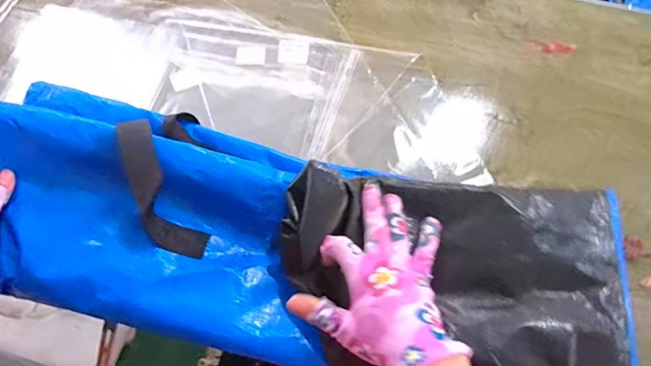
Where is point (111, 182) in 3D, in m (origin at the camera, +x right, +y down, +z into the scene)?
(-0.214, 0.000, 0.450)

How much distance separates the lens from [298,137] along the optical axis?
56.2cm

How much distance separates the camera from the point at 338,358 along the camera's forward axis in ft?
1.395

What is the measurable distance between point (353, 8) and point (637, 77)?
1.332 feet

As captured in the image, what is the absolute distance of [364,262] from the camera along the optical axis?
391mm

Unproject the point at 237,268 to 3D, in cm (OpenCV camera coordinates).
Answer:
(-9.0, 8.9, 46.0)

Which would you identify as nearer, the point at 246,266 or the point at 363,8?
the point at 246,266

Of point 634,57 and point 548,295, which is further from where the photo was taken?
point 634,57

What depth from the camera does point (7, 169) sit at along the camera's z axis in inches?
17.91

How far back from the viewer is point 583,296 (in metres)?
0.386

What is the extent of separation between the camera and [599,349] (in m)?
0.357

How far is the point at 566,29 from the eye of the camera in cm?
63.2

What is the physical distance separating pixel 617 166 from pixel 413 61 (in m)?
0.287

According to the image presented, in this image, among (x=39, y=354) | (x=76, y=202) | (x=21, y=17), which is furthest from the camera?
(x=39, y=354)

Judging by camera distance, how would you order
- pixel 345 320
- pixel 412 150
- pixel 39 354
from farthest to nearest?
pixel 39 354 > pixel 412 150 > pixel 345 320

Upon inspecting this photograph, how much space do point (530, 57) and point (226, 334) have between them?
0.538 m

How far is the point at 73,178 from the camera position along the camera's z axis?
45.5cm

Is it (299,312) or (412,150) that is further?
(412,150)

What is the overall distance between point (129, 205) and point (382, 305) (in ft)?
0.886

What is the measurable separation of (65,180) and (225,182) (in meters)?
0.159

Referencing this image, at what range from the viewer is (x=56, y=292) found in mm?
442

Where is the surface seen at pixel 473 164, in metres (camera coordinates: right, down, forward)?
(0.184, -0.023, 0.541)

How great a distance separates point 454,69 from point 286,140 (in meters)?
0.260
